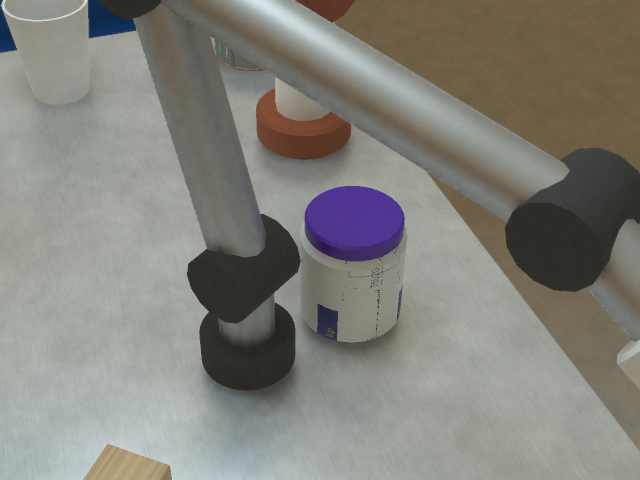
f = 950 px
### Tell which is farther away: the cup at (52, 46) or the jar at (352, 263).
the cup

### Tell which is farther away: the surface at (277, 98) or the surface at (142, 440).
the surface at (277, 98)

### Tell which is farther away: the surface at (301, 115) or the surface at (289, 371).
the surface at (301, 115)

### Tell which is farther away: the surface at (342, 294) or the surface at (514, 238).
the surface at (342, 294)

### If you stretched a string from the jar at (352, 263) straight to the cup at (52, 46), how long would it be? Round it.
approximately 18 inches

